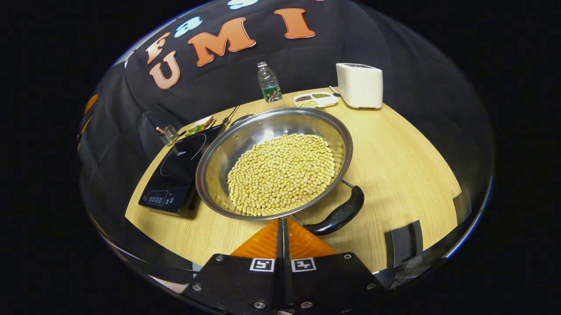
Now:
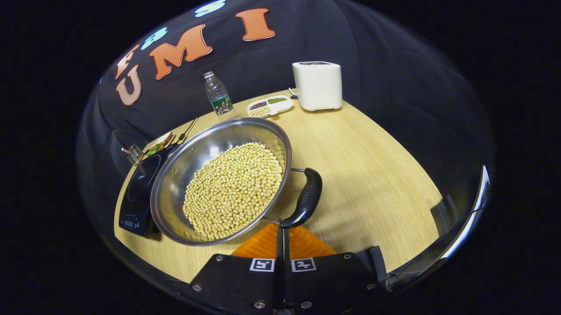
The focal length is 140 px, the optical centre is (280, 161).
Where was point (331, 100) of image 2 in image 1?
[373, 100]
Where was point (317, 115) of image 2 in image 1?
[360, 112]
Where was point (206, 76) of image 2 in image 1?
[259, 65]
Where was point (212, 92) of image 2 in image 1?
[264, 80]
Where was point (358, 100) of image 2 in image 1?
[394, 103]
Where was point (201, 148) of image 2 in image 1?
[257, 129]
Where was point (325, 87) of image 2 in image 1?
[368, 88]
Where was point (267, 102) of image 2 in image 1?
[312, 96]
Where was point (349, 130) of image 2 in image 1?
[389, 127]
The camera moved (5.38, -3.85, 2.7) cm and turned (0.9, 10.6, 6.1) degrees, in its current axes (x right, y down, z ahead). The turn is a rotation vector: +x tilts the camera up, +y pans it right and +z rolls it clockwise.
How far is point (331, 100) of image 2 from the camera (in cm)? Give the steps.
Match in image 1: (373, 100)
Lens distortion: too large to triangulate
Depth ≈ 33.4 cm
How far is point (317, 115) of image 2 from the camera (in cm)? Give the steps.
Match in image 1: (360, 112)
Lens distortion: too large to triangulate
Depth ≈ 35.9 cm
